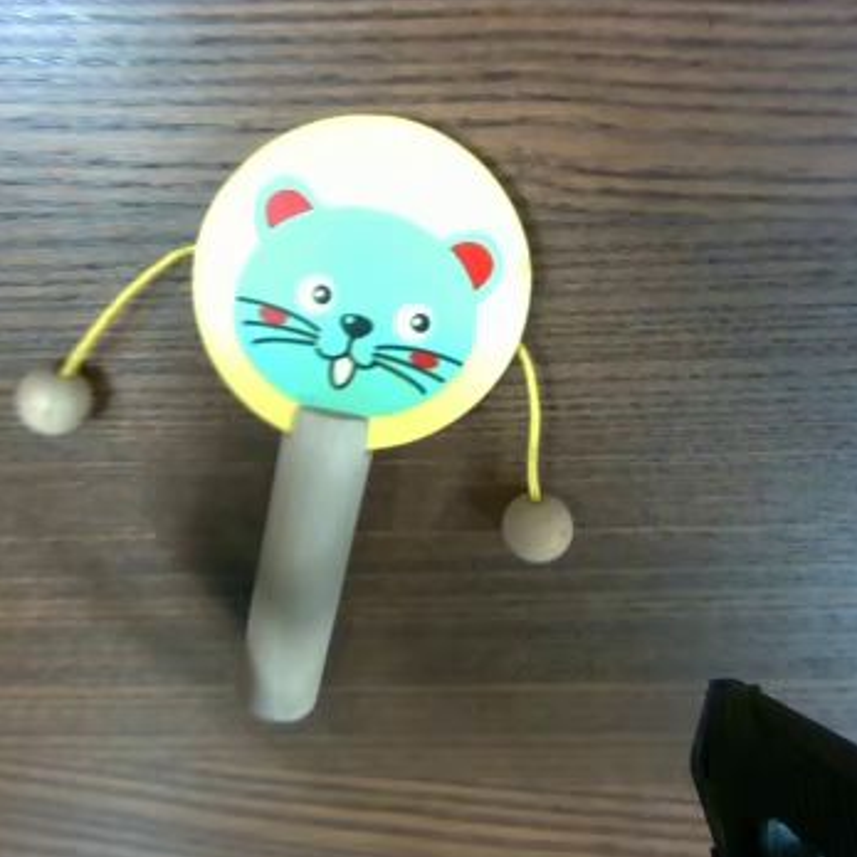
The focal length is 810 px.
> Say how the jaws should travel, in their own frame, to arrive at the yellow disc at pixel x=359, y=263.
(A) 1 cm right, 4 cm down and 5 cm forward (B) 1 cm right, 4 cm up and 5 cm forward
(B)
